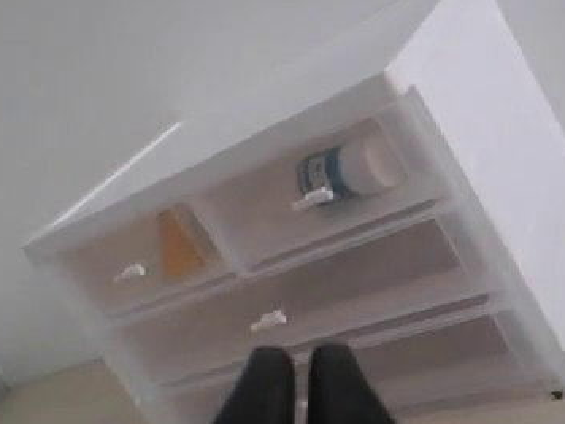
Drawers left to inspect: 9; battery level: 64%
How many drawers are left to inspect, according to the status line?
9 drawers

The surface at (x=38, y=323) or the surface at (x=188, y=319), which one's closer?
the surface at (x=188, y=319)

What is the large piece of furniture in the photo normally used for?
It is normally used for storing and organising small items in its drawers.

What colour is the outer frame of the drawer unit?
White

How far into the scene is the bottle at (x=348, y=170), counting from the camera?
about 48.8 cm

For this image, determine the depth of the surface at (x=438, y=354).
about 54.7 cm

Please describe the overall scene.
A white drawer unit with translucent drawer fronts and small white handles appears tilted in the view. An orange item is visible in the upper left drawer, and a white bottle with a blue label lies in the upper right drawer. The dark fingers of a gripper are visible at the bottom edge, and a plain pale background lies behind the unit.

